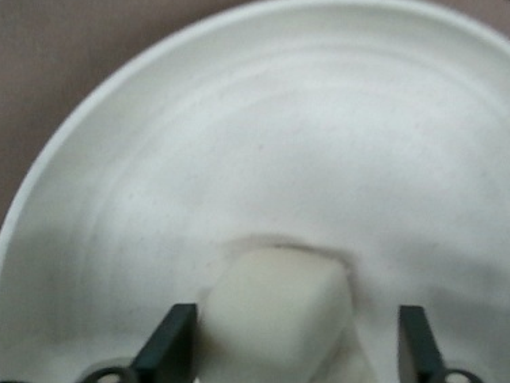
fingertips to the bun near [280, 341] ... 3 cm.
